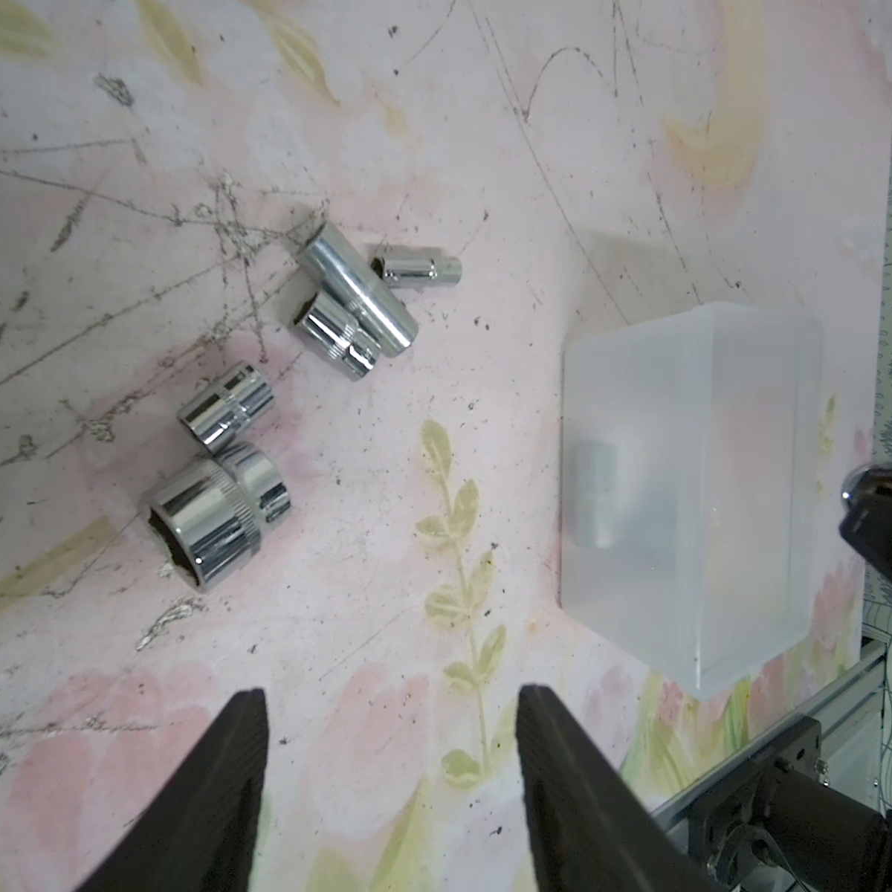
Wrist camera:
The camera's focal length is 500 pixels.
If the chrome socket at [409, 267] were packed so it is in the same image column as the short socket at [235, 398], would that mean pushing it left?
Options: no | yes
yes
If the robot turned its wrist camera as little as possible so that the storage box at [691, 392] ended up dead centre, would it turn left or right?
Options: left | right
right
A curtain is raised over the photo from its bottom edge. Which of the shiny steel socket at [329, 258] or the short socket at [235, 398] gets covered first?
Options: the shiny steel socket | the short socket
the short socket
